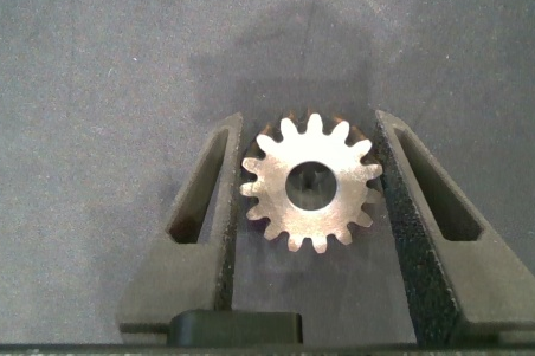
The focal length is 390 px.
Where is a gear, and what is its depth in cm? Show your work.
Position in the image: (311, 155)
Endpoints: (308, 236), (314, 113)
Span in the image = sqrt((314 - 308)^2 + (236 - 113)^2) = 123 px
Physical span: about 3.7 cm
Depth = focal length * physical span / span in the image = 390 * 3.7 / 123 = 11.7 cm
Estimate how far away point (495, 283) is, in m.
0.068
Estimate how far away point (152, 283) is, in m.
0.068
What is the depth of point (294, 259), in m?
0.141
